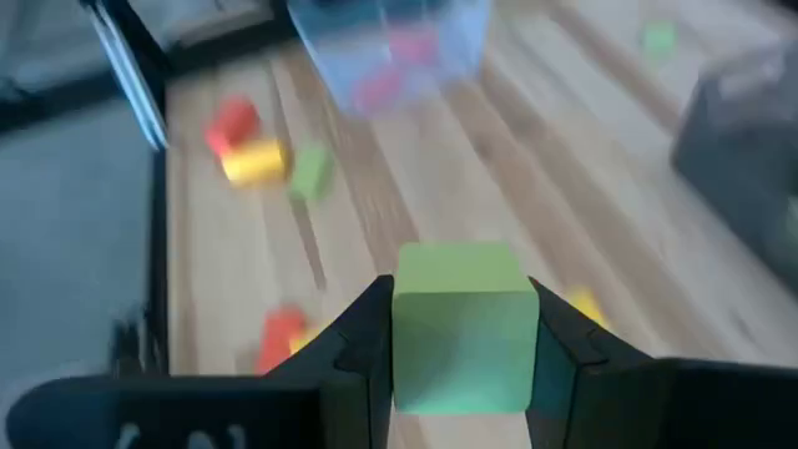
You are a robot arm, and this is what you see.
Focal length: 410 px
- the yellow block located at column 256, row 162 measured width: 3.8cm
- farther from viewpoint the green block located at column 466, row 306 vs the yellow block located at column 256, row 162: the yellow block
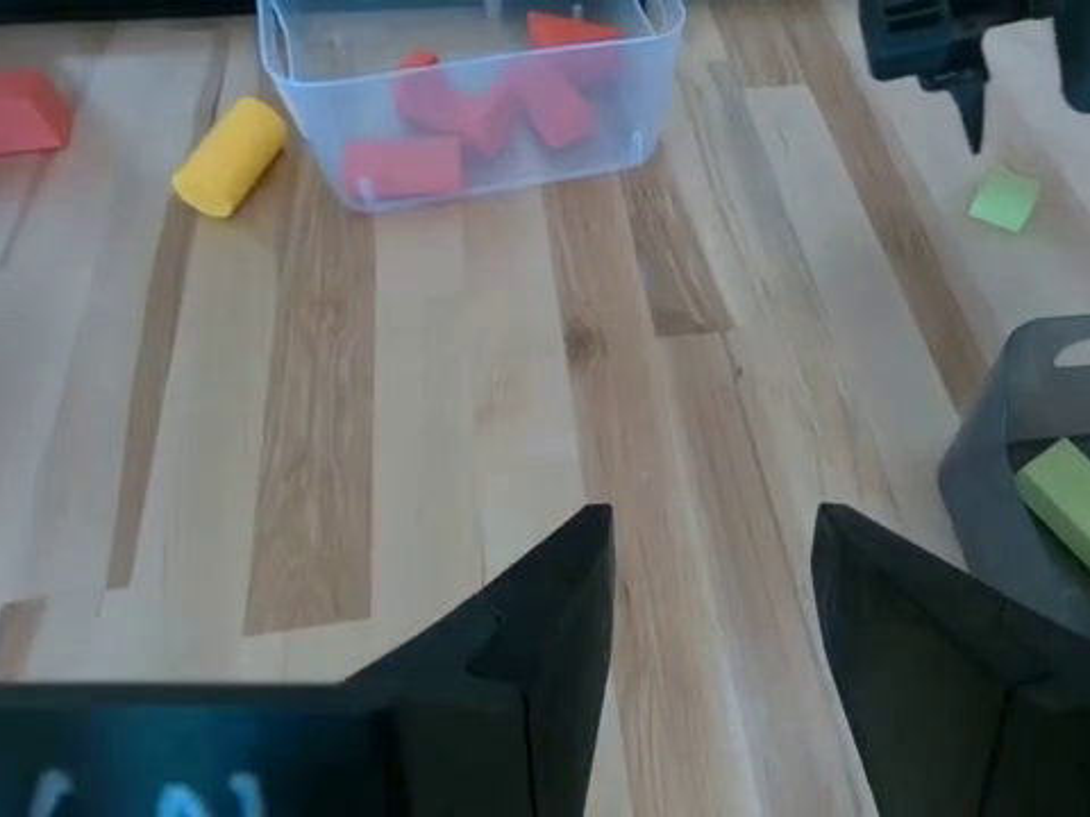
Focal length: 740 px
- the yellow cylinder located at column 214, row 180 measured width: 3.3cm
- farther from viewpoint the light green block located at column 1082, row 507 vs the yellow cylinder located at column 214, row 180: the yellow cylinder
